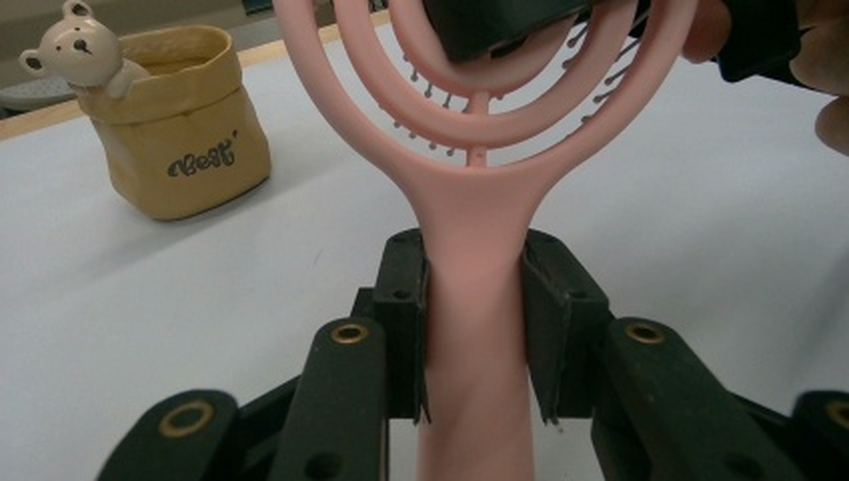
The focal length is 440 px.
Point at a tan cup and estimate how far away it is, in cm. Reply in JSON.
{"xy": [181, 135], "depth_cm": 21.1}
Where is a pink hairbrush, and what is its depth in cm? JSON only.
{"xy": [475, 199], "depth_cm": 8.1}
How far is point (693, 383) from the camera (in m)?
0.057
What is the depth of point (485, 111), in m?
0.079
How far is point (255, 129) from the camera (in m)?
0.245
